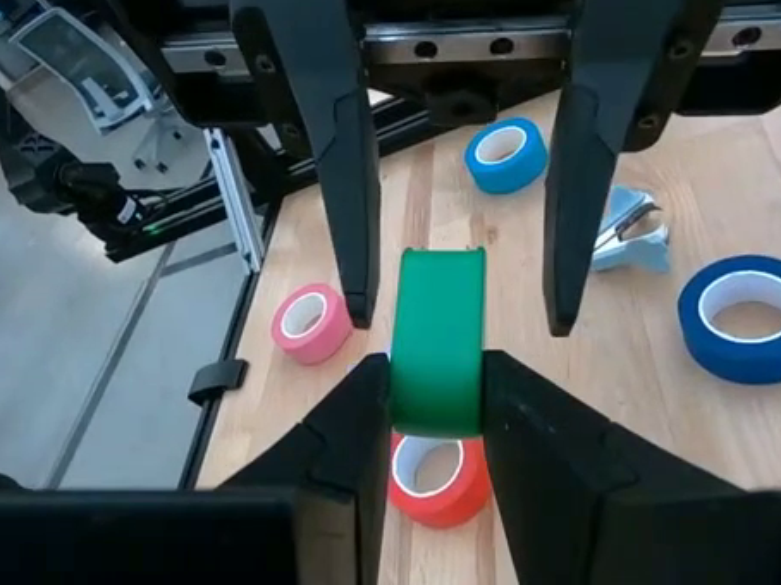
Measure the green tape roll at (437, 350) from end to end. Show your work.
Actual span ≈ 3.7 cm
Opposite edges: (433, 435), (440, 250)
Apparent span = √((440 − 433)² + (435 − 250)²) = 185 px
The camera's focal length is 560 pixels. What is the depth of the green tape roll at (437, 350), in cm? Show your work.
Distance from the camera = focal length × actual span / apparent span = 560 × 3.7 / 185 = 11.2 cm
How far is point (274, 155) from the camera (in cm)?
60.2
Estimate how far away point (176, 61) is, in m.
0.160
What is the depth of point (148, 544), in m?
0.036
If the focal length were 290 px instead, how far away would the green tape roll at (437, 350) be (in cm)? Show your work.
Distance from the camera = focal length × actual span / apparent span = 290 × 3.7 / 185 = 5.8 cm
